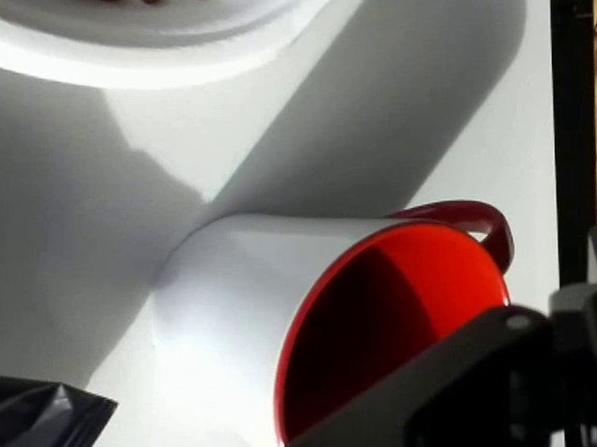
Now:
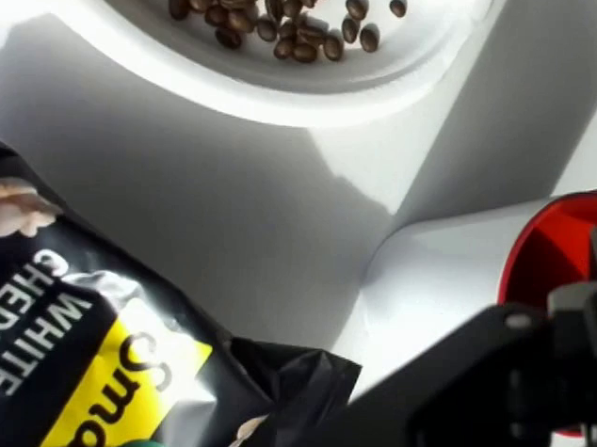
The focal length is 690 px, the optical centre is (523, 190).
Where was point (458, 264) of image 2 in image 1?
[258, 291]
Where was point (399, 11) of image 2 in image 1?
out of view
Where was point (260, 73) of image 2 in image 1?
[34, 9]
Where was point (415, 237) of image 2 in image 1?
[232, 235]
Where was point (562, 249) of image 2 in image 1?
[403, 271]
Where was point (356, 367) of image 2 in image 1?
[108, 404]
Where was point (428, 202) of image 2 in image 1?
[257, 193]
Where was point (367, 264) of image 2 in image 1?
[164, 262]
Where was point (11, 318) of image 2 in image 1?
out of view
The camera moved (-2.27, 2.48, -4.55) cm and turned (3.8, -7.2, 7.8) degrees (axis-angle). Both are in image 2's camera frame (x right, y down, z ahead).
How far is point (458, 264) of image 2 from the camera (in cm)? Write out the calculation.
Same point in image 1: (258, 291)
Lens distortion: small
Without the rotation = (258, 291) rotated by (-3.8, 7.2, -7.8) degrees = (369, 362)
Disparity in y = 362 - 264 = 98 px
Pixels from centre = 362 - 190 = 172 px
Depth = (focal length * move down - pixels from centre * move ahead) / disparity = (690 * 2.48 - 172 * (-4.55)) / 98 = (1711.2 - (-782.6)) / 98 = 2493.8 / 98 = 25.4 cm
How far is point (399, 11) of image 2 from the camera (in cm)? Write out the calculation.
Same point in image 1: out of view, so can't triangulate
Depth by eye: about 33.0 cm
